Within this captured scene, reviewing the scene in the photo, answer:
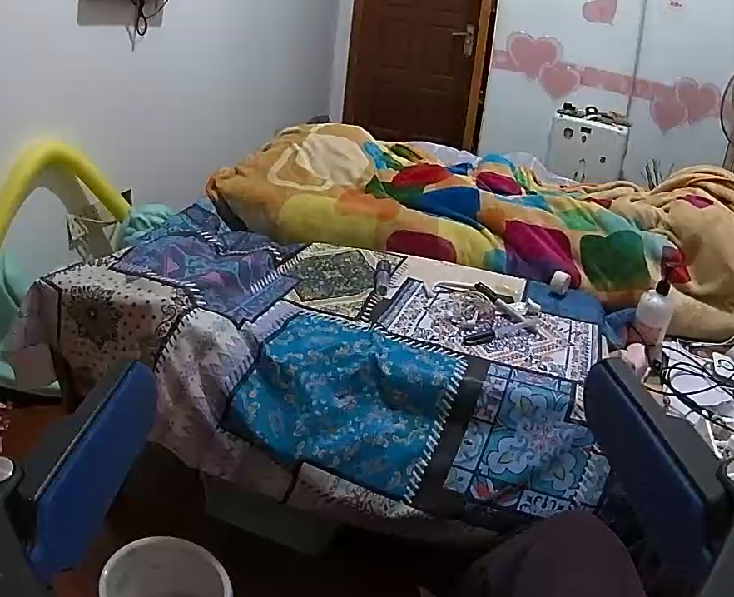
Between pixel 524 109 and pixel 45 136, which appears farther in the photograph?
pixel 524 109

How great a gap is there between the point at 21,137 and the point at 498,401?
1299 millimetres

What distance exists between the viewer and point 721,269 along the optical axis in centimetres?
88.7

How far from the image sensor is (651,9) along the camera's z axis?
1.980m

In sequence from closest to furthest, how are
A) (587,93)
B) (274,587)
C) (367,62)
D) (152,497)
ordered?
(274,587)
(152,497)
(587,93)
(367,62)

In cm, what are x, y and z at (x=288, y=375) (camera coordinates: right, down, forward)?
(-9.8, 9.8, 63.2)

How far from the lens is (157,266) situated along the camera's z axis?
73.3 centimetres

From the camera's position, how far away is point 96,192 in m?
1.361

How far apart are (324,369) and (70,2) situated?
1256 millimetres

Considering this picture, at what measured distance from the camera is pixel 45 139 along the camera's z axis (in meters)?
1.176

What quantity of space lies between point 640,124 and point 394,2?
1.711 metres

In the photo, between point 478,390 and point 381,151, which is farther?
point 381,151

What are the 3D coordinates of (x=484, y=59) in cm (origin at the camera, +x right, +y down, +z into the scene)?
(60.7, -120.0, 234.5)

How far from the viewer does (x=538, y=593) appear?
1.205ft

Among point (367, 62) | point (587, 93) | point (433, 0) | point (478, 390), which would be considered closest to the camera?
point (478, 390)

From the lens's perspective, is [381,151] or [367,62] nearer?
[381,151]

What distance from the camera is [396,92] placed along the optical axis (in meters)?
3.113

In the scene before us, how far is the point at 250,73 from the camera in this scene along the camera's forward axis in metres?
2.185

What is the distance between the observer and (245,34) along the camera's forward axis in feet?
6.685

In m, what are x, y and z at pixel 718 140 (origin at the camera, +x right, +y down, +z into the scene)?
(1.885, -0.765, 2.156)

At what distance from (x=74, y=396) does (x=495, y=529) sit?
684 mm

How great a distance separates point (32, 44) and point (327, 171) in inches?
34.63

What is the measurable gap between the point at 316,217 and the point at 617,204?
668 mm
